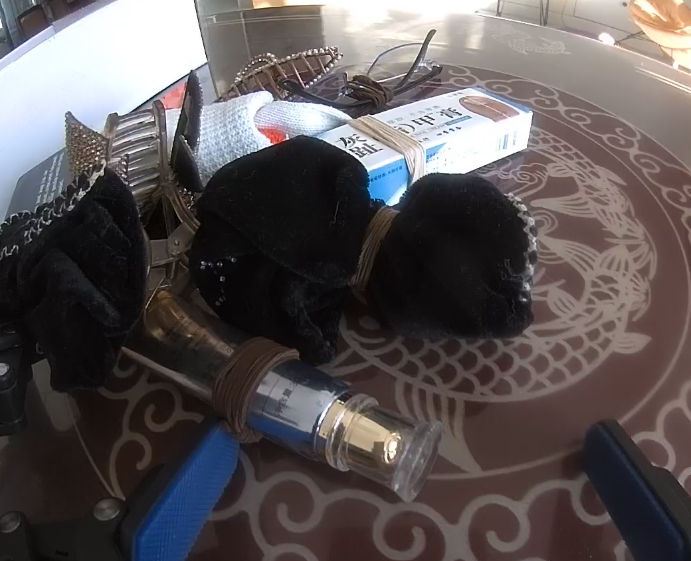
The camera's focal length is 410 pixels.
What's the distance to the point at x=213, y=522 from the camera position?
10.0 centimetres.
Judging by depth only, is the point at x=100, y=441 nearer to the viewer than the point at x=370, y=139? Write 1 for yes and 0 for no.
1
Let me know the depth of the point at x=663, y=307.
12.3 centimetres.
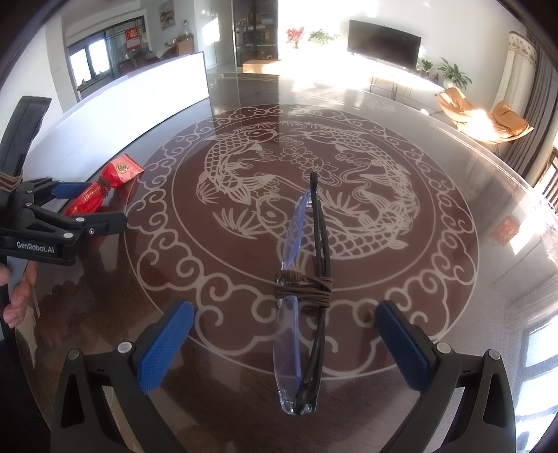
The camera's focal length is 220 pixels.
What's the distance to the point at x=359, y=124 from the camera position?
25.0 centimetres.
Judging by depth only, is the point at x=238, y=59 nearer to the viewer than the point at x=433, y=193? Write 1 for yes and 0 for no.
0
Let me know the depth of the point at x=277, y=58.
220.5 centimetres.
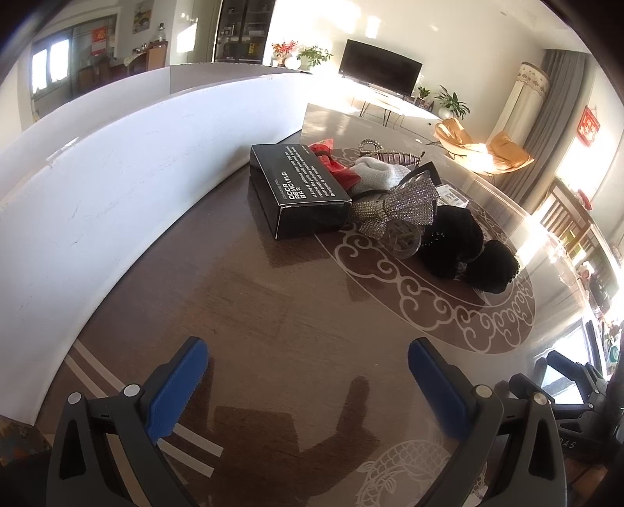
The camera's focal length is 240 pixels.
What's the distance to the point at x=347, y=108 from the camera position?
225.2 centimetres.
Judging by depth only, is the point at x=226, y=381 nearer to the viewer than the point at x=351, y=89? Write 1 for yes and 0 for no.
1
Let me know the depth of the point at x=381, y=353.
14.0 centimetres.
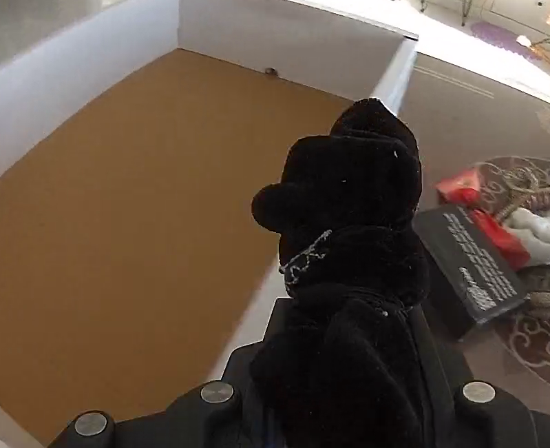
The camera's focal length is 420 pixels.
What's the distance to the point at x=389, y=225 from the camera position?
11.2 centimetres.
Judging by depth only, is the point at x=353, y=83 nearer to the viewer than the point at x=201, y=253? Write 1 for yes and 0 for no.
0
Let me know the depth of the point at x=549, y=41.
182.2 centimetres.
